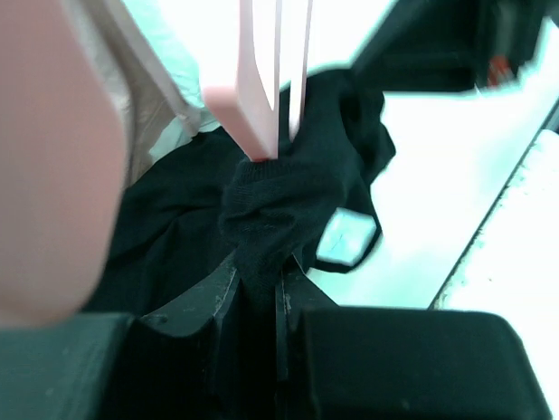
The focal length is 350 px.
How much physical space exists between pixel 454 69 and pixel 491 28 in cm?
3.1

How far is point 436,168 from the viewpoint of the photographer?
1.340ft

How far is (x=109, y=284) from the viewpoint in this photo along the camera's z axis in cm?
33.9

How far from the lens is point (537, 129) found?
42.1cm

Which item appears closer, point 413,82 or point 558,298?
point 413,82

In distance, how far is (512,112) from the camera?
1.401 ft

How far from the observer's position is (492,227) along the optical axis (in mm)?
390

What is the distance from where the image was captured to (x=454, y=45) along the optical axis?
194 millimetres

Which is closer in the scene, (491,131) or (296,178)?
(296,178)

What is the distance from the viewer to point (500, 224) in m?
0.39

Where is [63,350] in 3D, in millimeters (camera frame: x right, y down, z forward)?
(-20, 13, 32)

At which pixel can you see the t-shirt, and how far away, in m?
(286, 191), 0.107 m

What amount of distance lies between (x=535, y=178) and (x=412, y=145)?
0.14m

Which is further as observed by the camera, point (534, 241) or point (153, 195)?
point (534, 241)

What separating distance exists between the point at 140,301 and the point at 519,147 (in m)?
0.45

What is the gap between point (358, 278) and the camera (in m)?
0.38

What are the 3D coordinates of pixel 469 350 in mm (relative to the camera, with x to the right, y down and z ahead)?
(17, 13, 32)

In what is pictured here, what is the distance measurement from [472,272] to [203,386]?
0.38 metres
